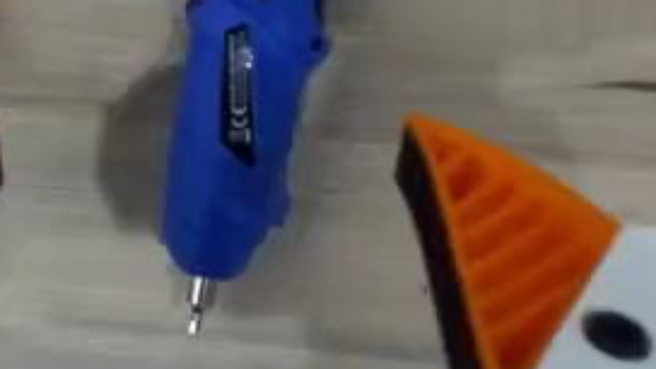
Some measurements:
(1) Between the surface at (387, 97) and the screwdriver @ (249, 27), which is further from where the shot was taken?
Solution: For the screwdriver @ (249, 27) versus the surface at (387, 97), the deeper object is the surface at (387, 97).
(2) Determine whether the surface at (285, 237) or the surface at (218, 141) is closer to the camera.
Solution: From the camera's viewpoint, the closer of the surface at (285, 237) and the surface at (218, 141) is the surface at (218, 141).
(3) What's the depth of the surface at (47, 305) in this frame, in centimetres?
Solution: The range from the camera to the surface at (47, 305) is 37.1 centimetres.
(4) how far away is the screwdriver @ (249, 27) from the surface at (285, 237)
In centimetres, please.
Solution: Between the surface at (285, 237) and the screwdriver @ (249, 27), the distance is 9.8 centimetres.
(5) How far does the surface at (341, 83) sit from the surface at (47, 305), in centimetres?
Solution: Taking depth into account, the surface at (47, 305) and the surface at (341, 83) are 15.6 centimetres apart.
(6) need distance the surface at (218, 141) to the surface at (387, 97)
In centimetres, please.
Solution: The straight-line distance between the surface at (218, 141) and the surface at (387, 97) is 8.3 centimetres.
